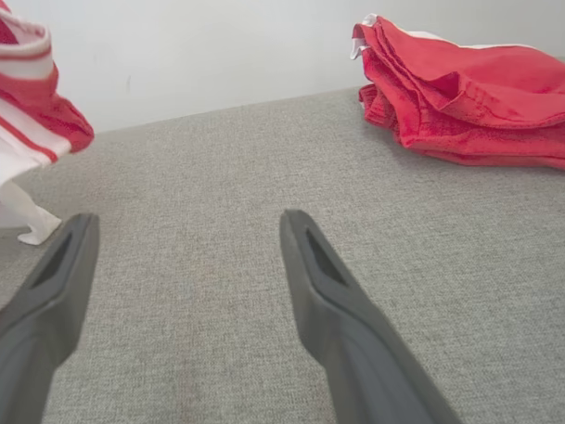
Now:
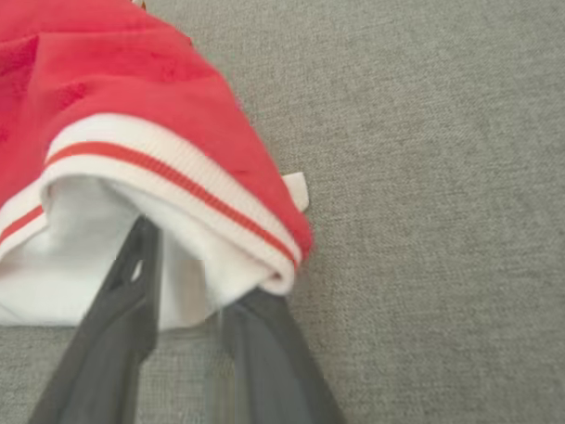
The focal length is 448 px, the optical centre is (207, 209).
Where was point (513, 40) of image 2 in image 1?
hidden
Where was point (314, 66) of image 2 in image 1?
[200, 327]
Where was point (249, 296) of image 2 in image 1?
on the gripper
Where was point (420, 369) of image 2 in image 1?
out of view
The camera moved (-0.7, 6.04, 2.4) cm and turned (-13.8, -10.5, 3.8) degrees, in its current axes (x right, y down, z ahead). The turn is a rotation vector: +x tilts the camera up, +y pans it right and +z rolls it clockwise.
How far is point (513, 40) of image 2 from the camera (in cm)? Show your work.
Same point in image 1: hidden, so can't triangulate
Depth by eye ≈ 15.3 cm
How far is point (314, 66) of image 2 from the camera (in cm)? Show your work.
Same point in image 1: (200, 327)
Lens distortion: small
Without the rotation = (200, 327) rotated by (13.8, 10.5, -3.8) degrees = (286, 215)
Disparity in y = 215 - 66 = 149 px
Pixels from centre = 215 - 209 = 6 px
Depth = (focal length · move down - pixels from centre · move ahead) / disparity = (448 · 6.04 - 6 · 2.4) / 149 = (2705.92 - 14.4) / 149 = 2691.52 / 149 = 18.1 cm
